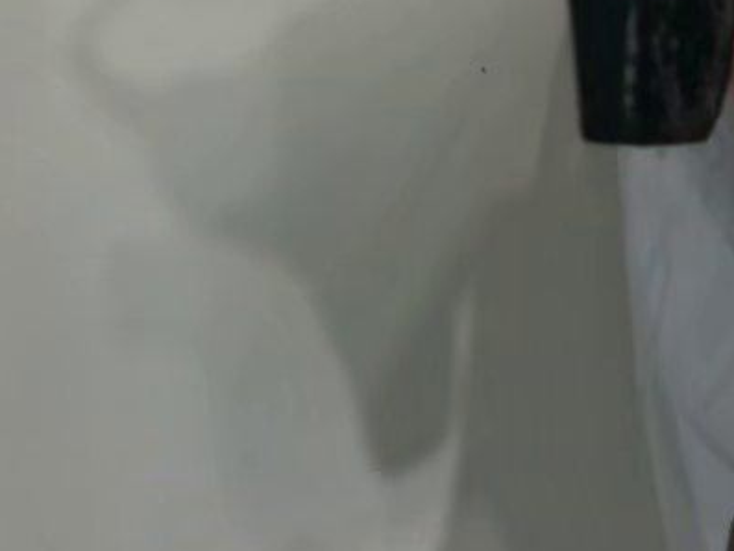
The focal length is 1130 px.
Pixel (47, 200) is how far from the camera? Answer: 30.1 cm
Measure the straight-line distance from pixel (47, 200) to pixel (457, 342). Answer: 11.3 cm
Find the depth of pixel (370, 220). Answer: 29.9 cm
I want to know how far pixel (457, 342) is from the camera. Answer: 28.9 cm
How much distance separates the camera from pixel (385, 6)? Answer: 32.0 cm
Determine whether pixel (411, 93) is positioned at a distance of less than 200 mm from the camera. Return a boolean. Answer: False
